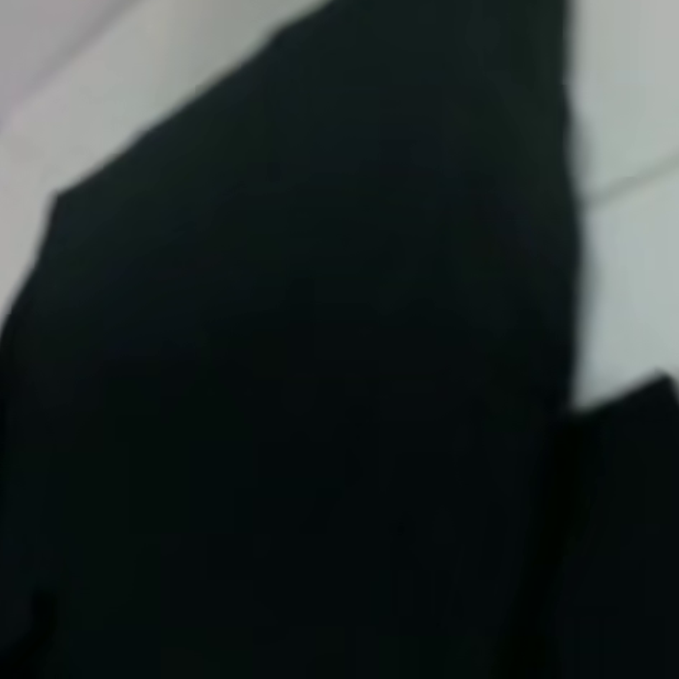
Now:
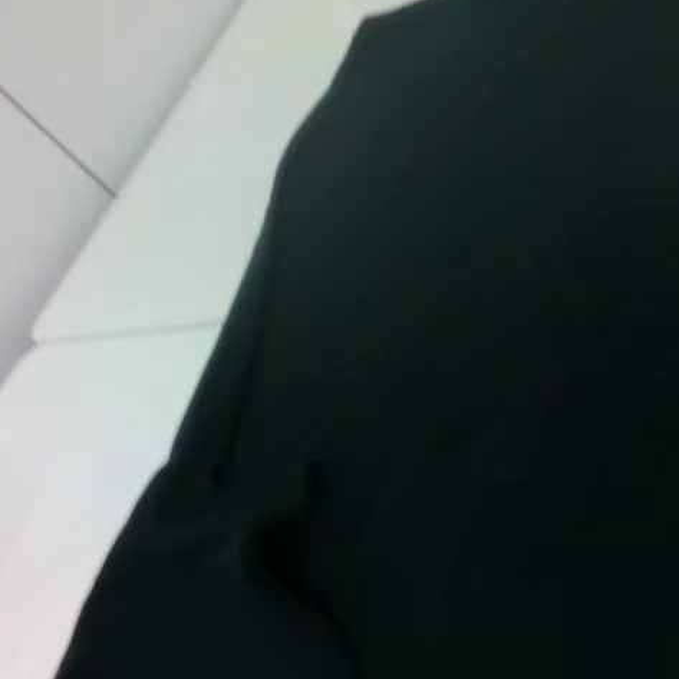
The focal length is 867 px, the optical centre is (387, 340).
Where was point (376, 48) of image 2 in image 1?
[66, 218]
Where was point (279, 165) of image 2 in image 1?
out of view
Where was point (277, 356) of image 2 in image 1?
[11, 512]
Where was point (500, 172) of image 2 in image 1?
[157, 307]
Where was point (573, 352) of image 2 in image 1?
[210, 440]
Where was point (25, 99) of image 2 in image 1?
out of view
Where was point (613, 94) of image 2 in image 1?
[224, 225]
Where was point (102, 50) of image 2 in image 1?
out of view
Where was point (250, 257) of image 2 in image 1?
out of view
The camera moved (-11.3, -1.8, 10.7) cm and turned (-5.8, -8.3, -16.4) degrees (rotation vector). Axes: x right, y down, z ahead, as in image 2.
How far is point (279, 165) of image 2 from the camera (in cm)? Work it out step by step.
Same point in image 1: out of view, so can't triangulate
Depth by eye ≈ 67.0 cm
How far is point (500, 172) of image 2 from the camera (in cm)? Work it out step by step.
Same point in image 1: (157, 307)
Lens distortion: small
With the camera's turn undone = (157, 307) rotated by (5.8, 8.3, 16.4) degrees = (314, 176)
Shift in x = 314 - 500 = -186 px
Pixels from centre = 314 - 387 = -73 px
Depth = (focal length * move right - pixels from centre * move ahead) / shift = (867 * (-11.3) - (-73) * 10.7) / (-186) = (-9797.1 - (-781.1)) / (-186) = -9016 / (-186) = 48.5 cm
